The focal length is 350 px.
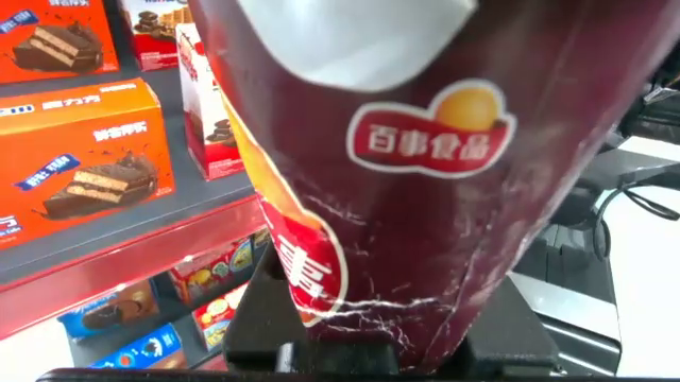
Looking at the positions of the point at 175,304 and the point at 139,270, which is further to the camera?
the point at 175,304

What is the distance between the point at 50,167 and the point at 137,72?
0.220 m

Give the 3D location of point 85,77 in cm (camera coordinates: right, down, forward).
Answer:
(-30.0, -13.5, 40.3)

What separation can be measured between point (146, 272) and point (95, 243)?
4.9 centimetres

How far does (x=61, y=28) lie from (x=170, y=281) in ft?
1.364

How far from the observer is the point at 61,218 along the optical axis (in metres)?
0.270

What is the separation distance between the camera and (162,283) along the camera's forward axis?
614 millimetres

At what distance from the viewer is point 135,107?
25.5 cm

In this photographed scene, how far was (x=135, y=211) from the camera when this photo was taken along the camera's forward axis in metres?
0.309

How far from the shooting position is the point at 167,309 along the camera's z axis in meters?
0.605

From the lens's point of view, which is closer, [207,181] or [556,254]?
[207,181]

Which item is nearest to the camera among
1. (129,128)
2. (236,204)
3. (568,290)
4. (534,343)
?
(534,343)

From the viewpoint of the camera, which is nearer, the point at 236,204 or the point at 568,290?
the point at 236,204

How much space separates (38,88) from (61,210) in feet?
0.657

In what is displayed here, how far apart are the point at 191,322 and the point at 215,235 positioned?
0.315 metres

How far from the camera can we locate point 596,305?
0.433m

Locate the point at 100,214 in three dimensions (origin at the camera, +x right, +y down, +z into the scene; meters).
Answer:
(-0.205, 0.018, 0.293)

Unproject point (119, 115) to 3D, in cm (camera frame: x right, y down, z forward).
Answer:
(-16.1, -5.7, 25.0)

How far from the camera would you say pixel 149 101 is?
0.264m

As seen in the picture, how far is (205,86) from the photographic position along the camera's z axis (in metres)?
0.274

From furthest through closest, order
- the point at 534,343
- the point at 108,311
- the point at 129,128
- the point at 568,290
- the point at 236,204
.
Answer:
the point at 108,311 → the point at 568,290 → the point at 236,204 → the point at 129,128 → the point at 534,343

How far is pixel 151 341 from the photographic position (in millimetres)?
513

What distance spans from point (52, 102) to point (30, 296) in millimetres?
147
